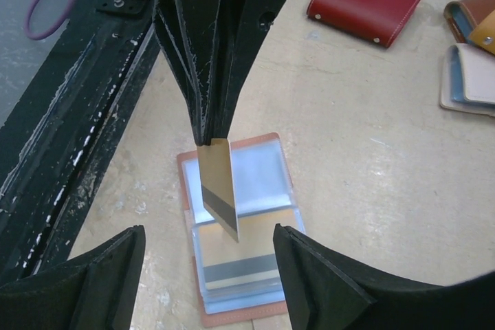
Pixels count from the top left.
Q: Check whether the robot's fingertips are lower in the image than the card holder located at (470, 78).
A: Yes.
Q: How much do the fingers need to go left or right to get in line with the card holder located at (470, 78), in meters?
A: Right 0.248 meters.
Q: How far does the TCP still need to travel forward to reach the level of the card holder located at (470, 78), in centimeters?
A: Roughly 17.7 centimeters.
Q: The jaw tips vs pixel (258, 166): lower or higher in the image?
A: Lower.
